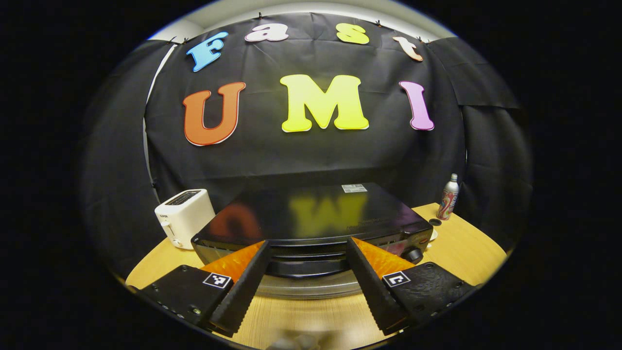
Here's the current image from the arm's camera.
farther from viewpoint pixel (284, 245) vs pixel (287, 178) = Pixel (287, 178).
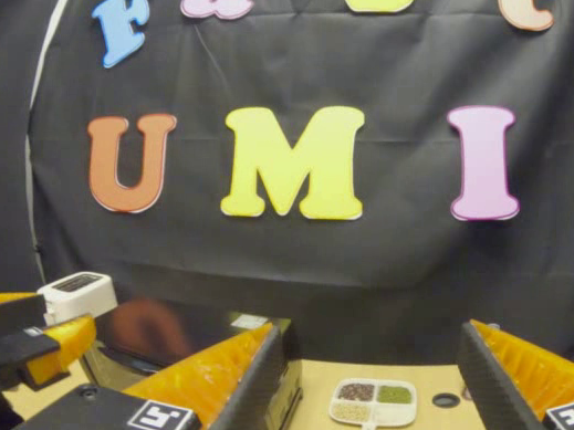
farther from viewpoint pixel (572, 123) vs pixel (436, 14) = Pixel (436, 14).
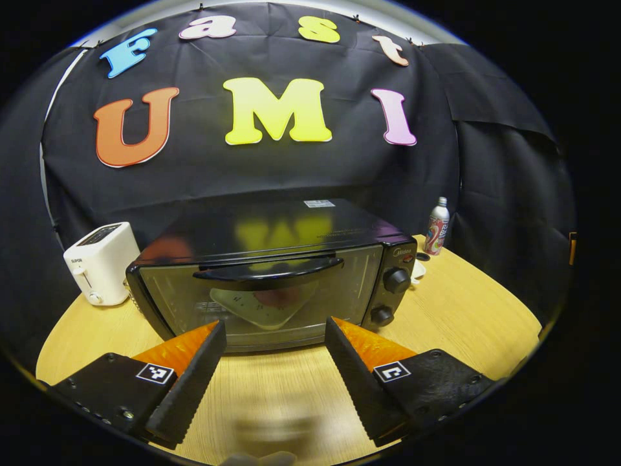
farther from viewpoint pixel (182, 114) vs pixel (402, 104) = Pixel (402, 104).
